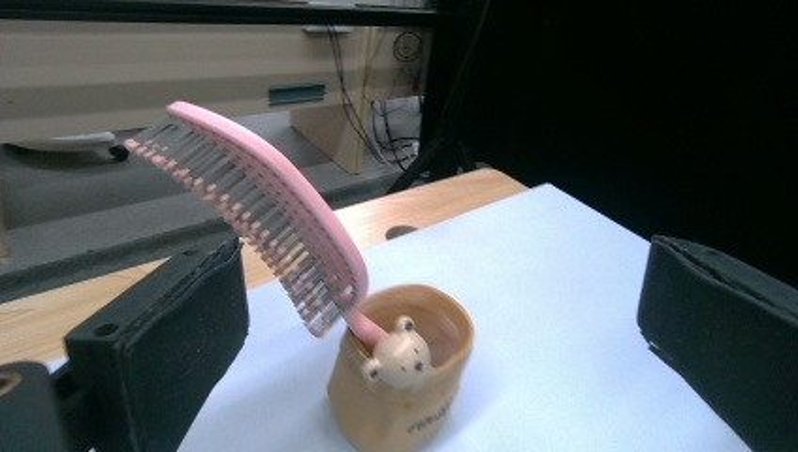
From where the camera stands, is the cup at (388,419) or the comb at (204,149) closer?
The comb is closer to the camera.
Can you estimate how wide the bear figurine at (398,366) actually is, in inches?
About 1.1 inches across.
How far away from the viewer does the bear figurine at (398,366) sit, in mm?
Depth: 193 millimetres.
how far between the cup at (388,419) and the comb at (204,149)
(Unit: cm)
Around 16.7 centimetres.
